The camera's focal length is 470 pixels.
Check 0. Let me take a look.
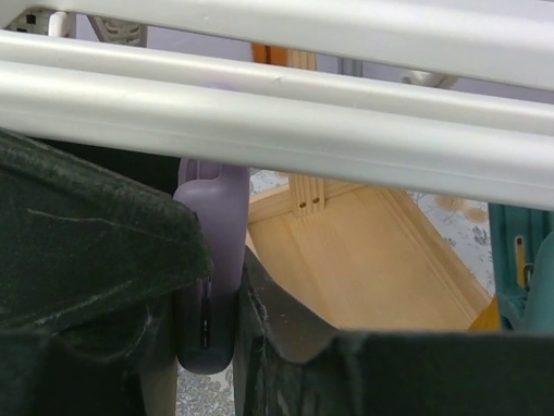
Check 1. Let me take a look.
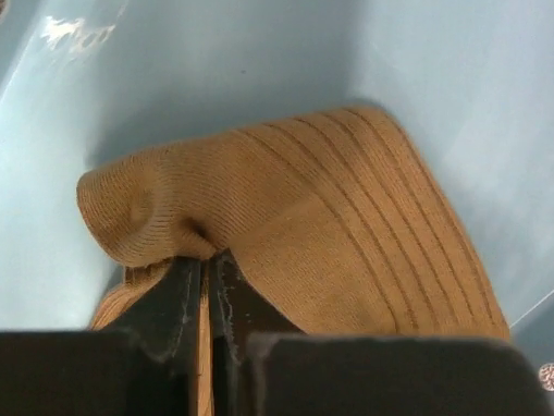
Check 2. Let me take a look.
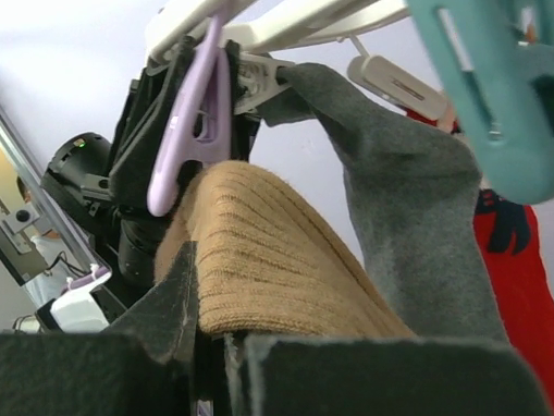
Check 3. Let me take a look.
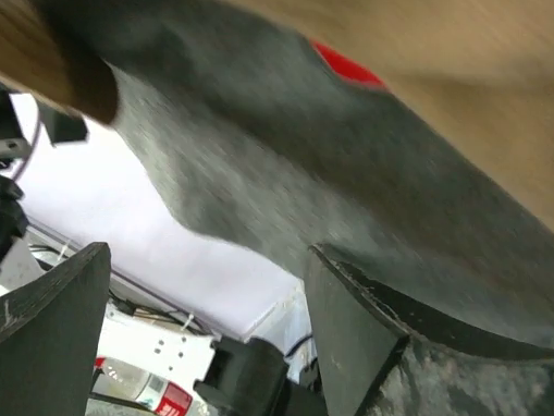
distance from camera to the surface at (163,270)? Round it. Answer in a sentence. Judging by eye, the surface at (163,270) is 84 cm from the camera.
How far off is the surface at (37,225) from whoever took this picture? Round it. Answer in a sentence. The camera is separated from the surface at (37,225) by 79 cm.
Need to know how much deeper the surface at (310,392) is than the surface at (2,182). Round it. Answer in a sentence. In this image, the surface at (310,392) is behind the surface at (2,182) by roughly 17 cm.
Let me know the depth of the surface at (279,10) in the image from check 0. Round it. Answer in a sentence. The photo places the surface at (279,10) in the image from check 0 at a depth of 12 cm.
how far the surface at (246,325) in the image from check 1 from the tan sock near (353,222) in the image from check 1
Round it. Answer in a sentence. The vector from the surface at (246,325) in the image from check 1 to the tan sock near (353,222) in the image from check 1 has a length of 7 cm.
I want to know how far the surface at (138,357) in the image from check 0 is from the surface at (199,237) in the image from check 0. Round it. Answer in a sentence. Measured point to point, the surface at (138,357) in the image from check 0 and the surface at (199,237) in the image from check 0 are 2 cm apart.
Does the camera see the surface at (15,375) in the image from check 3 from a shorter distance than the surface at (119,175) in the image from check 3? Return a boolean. true
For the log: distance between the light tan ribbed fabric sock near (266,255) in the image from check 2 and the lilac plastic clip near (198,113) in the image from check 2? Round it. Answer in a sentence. The segment joining the light tan ribbed fabric sock near (266,255) in the image from check 2 and the lilac plastic clip near (198,113) in the image from check 2 has a length of 8 cm.
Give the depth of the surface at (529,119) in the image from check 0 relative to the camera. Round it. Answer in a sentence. The range from the camera to the surface at (529,119) in the image from check 0 is 10 cm.
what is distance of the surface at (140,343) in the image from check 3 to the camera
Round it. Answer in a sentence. From the lens, the surface at (140,343) in the image from check 3 is about 53 cm away.
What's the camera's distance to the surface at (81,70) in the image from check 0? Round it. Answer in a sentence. In camera coordinates, the surface at (81,70) in the image from check 0 has a depth of 9 cm.
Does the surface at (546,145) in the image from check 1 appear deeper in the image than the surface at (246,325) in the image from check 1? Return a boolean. true
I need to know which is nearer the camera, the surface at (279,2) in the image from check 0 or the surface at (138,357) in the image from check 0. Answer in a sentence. Comparing the surface at (279,2) in the image from check 0 and the surface at (138,357) in the image from check 0, the smaller distance from the camera belongs to the surface at (138,357) in the image from check 0.
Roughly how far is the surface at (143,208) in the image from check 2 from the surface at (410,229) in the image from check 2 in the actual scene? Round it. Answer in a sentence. The segment joining the surface at (143,208) in the image from check 2 and the surface at (410,229) in the image from check 2 has a length of 12 cm.
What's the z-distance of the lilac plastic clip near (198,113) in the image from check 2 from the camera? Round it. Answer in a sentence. The depth of the lilac plastic clip near (198,113) in the image from check 2 is 16 cm.
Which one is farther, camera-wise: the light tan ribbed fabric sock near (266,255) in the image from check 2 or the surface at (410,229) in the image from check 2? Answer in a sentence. Comparing the light tan ribbed fabric sock near (266,255) in the image from check 2 with the surface at (410,229) in the image from check 2, the object at greater depth is the surface at (410,229) in the image from check 2.
